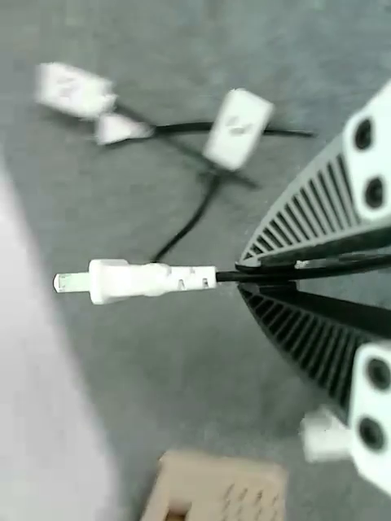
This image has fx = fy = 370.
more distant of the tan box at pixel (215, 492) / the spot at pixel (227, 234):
the tan box at pixel (215, 492)
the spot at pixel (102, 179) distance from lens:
325mm
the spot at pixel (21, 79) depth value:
312mm
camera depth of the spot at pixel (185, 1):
258mm
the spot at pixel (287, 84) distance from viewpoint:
261mm
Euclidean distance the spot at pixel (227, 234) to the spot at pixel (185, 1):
172mm
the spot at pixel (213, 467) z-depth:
407mm
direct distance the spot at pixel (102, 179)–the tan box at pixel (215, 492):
334mm
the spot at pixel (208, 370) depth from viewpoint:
369mm
